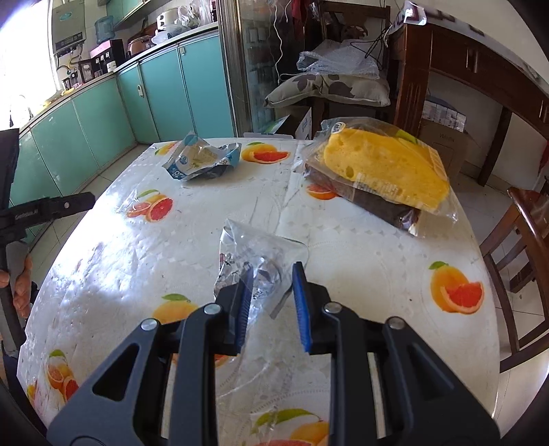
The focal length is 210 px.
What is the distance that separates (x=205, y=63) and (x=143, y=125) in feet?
2.842

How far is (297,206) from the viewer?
21.3 centimetres

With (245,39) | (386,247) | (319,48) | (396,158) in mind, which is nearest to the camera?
(396,158)

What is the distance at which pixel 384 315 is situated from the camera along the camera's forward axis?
0.128 m

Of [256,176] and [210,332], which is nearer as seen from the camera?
[210,332]

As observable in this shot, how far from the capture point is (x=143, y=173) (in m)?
0.292

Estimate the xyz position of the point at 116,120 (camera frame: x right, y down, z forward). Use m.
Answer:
(-1.295, -0.783, 1.251)

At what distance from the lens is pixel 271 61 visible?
734 mm

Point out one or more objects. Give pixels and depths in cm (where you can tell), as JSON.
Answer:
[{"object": "table", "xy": [360, 247], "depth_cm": 17.3}, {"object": "clear plastic wrapper", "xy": [247, 240]}, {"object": "blue-and-white wrapper", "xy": [202, 161], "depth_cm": 27.5}]

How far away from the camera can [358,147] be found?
0.165 metres

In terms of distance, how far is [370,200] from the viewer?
0.188m

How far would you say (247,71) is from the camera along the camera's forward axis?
1.974ft

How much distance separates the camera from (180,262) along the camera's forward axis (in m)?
0.175

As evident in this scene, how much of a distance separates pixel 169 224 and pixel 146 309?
0.317ft

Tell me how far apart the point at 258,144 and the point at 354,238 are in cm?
20.7

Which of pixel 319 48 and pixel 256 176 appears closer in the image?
pixel 256 176

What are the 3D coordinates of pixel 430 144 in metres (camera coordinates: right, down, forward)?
(0.753, -0.337, 0.765)

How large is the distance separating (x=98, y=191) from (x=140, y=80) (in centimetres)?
81.8
